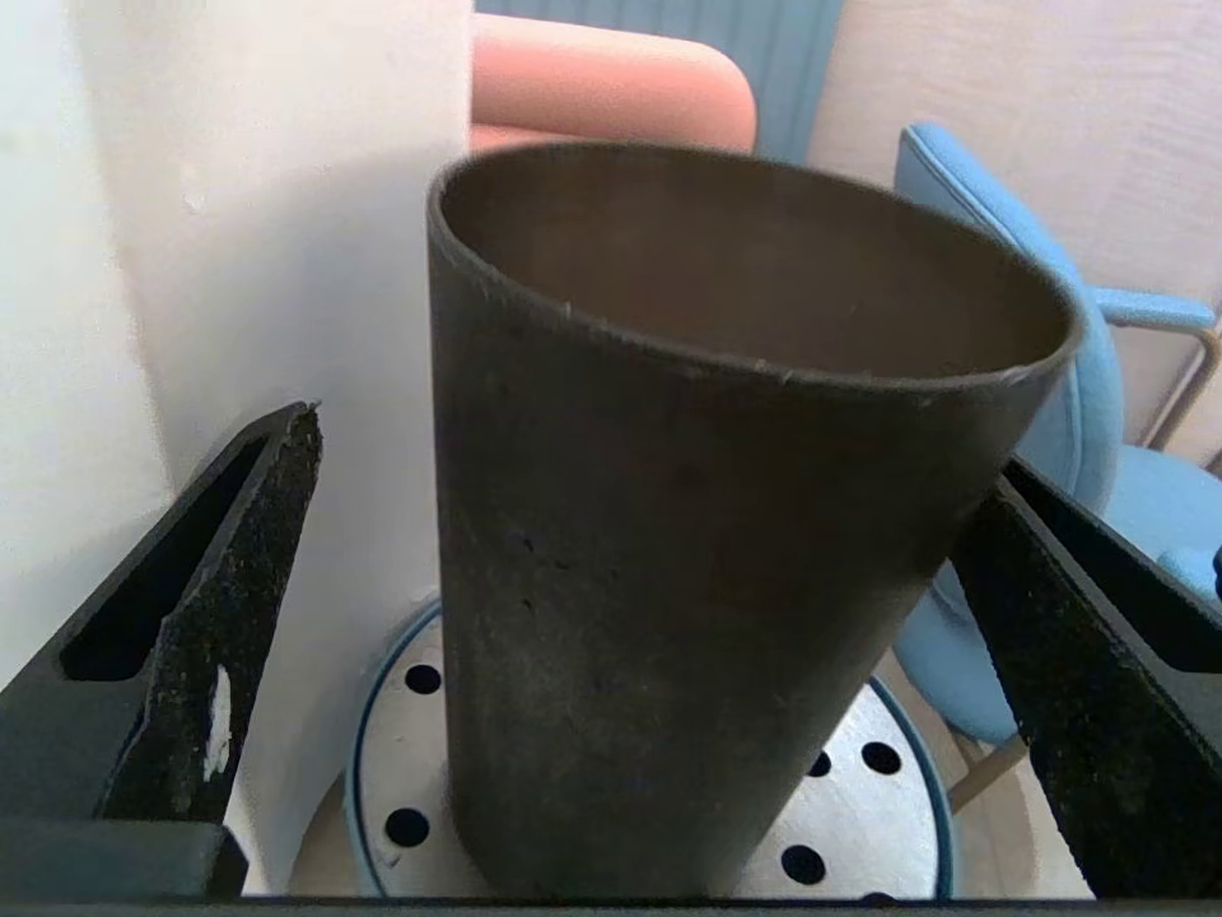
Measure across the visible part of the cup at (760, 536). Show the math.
Real span: about 11.1 cm
Edge pixels: (750, 157), (769, 827)
Span in pixels = sqrt((769 - 750)^2 + (827 - 157)^2) = 670 px
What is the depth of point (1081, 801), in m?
0.089
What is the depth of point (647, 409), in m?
0.080
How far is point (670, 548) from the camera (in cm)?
9.0
